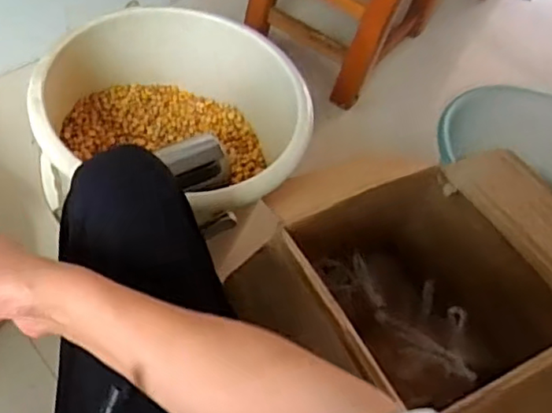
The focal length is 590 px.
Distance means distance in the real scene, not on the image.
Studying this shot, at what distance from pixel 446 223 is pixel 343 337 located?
0.23m

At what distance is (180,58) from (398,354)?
1.608 feet

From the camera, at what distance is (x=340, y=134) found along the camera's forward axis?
122.0cm

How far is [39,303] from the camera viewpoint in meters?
0.41

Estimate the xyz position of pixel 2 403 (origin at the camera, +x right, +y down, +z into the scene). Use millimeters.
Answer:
(-348, 248, 754)

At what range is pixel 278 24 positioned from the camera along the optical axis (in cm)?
116.5

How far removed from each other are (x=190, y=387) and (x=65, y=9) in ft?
3.00

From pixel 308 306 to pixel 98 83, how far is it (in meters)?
0.46

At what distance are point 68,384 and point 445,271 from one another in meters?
0.47

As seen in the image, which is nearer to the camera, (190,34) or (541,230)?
(541,230)

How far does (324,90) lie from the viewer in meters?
1.24

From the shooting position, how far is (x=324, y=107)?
4.036 feet

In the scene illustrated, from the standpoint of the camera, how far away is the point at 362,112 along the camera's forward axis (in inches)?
47.90

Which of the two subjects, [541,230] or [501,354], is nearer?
[541,230]

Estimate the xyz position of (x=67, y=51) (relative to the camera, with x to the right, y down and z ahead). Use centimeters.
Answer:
(-27.3, -20.2, 72.6)

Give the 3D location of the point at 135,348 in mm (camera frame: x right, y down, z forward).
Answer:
(-93, 90, 397)

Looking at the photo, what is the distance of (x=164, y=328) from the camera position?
0.40 m

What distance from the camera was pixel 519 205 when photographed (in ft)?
2.34

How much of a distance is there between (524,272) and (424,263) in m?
0.13

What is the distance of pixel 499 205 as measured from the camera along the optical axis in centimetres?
71.1
